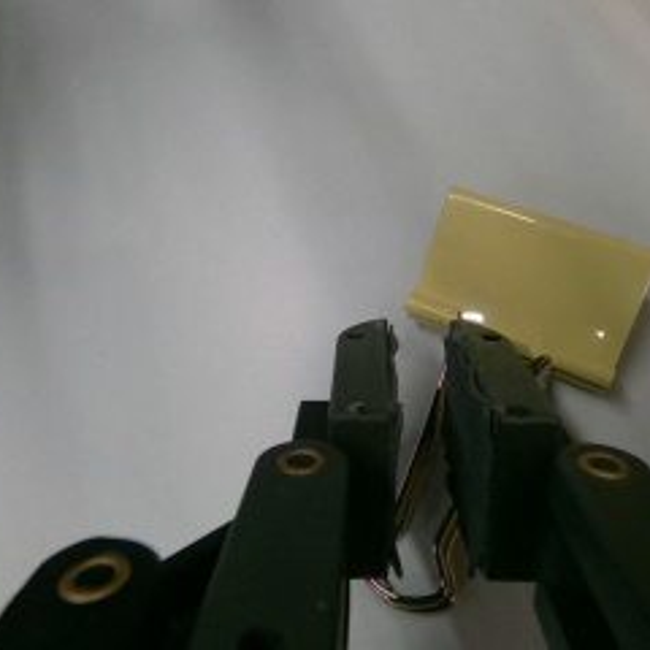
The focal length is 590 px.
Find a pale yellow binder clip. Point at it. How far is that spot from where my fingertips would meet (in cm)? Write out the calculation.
Where the fingertips would meet: at (405, 359), depth ~ 11.2 cm
Pale yellow binder clip: at (526, 274), depth ~ 9.4 cm
Forward = object depth - fingertip depth = 9.4 - 11.2 = -1.8 cm
Right of the fingertips ~ 1.8 cm
Down from the fingertips ~ -1.5 cm
Straight-line distance = sqrt(forward**2 + right**2 + down**2) = sqrt((-1.8)**2 + 1.8**2 + (-1.5)**2) = 3.0 cm
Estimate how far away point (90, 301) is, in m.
0.14
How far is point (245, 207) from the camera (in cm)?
14.8
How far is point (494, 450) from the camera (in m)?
0.07
